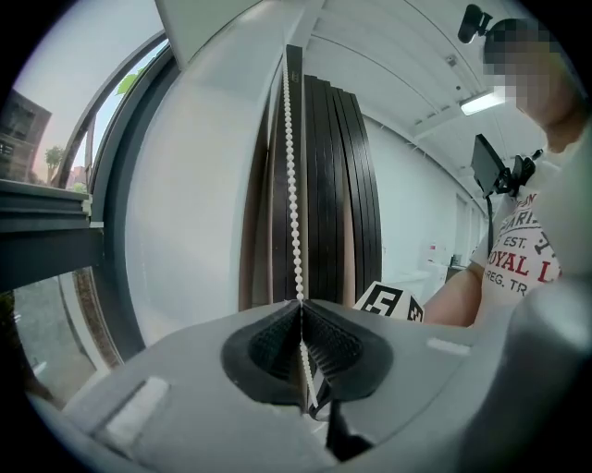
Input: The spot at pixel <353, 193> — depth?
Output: 445 mm
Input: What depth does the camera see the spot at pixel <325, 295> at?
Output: 439 mm
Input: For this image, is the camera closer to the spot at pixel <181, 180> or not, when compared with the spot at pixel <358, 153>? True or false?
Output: true
